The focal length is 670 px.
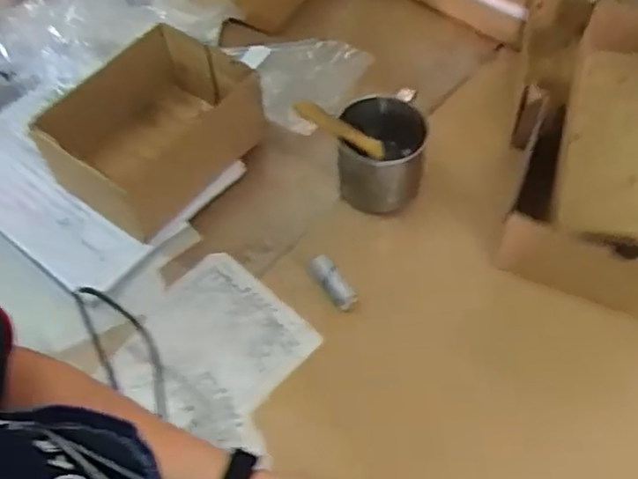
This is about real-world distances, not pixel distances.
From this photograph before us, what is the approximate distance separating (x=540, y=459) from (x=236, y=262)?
33.2cm

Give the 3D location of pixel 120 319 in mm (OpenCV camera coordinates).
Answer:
(-191, 76, 646)

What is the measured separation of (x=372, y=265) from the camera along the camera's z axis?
67.3 cm

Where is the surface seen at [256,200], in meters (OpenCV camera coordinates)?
(-0.067, -0.042, 0.723)

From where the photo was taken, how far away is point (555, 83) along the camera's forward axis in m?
0.814

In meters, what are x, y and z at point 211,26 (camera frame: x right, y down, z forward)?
(-0.130, -0.256, 0.810)

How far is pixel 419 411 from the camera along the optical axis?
614 millimetres

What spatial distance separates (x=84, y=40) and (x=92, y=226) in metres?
0.238

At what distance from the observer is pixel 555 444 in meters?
0.580

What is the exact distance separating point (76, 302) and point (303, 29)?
18.85 inches

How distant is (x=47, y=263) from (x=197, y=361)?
7.98 inches

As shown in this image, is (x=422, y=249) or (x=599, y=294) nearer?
(x=599, y=294)

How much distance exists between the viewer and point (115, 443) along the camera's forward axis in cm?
30.3

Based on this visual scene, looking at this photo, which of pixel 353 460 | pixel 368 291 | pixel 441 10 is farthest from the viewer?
pixel 441 10

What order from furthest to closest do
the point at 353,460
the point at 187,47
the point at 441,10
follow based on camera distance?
the point at 441,10 > the point at 187,47 > the point at 353,460

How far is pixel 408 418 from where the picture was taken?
24.06 inches

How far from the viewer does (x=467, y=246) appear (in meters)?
0.660

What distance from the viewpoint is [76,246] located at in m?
0.693

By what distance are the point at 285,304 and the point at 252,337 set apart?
4.5 cm

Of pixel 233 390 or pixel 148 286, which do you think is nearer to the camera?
pixel 233 390

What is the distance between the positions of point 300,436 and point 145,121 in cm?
40.8

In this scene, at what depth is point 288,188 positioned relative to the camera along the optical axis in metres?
0.732
